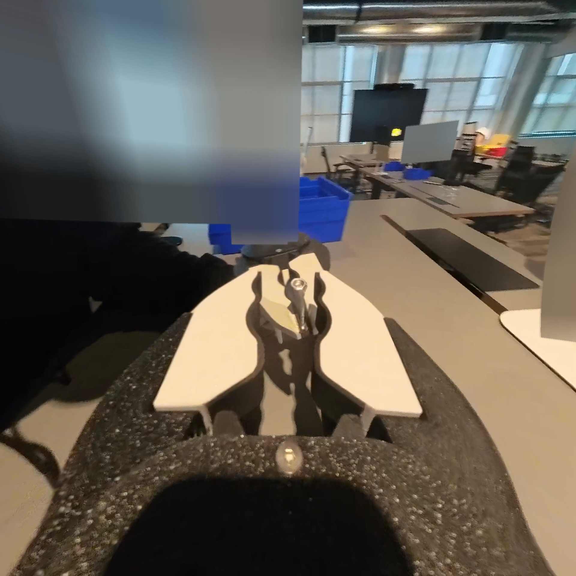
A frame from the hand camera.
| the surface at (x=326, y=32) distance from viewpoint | 456.8 cm |
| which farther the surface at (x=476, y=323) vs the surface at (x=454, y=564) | The surface at (x=476, y=323) |
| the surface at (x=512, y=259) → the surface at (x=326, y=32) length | 631.0 cm |
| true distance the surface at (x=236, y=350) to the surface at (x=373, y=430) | 4.4 cm |
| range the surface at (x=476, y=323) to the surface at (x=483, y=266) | 17.7 cm |
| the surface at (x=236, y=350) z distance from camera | 7.6 cm |
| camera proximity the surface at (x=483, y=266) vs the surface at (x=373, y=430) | The surface at (x=373, y=430) |
